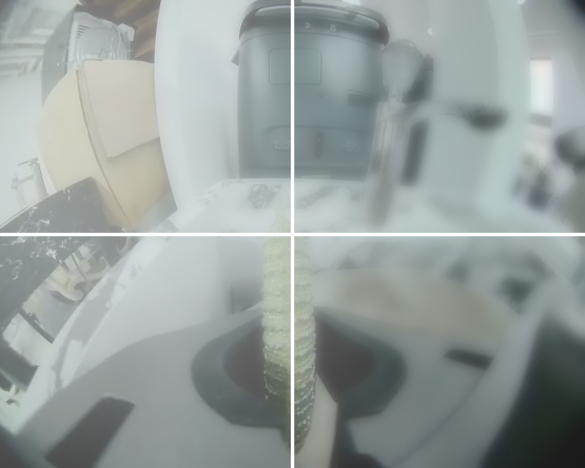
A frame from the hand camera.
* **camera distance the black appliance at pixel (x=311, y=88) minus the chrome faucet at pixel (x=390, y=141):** 243 mm.
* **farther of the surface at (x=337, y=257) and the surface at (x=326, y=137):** The surface at (x=326, y=137).
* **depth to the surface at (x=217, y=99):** 531 mm.
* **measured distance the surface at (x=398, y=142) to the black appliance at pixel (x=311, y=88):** 429 mm.
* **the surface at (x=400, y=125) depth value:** 126 mm.
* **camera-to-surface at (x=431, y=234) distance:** 183 mm.
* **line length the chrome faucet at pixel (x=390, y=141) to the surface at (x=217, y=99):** 764 mm.
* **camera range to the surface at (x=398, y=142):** 135 mm.
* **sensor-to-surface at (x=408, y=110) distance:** 114 mm.
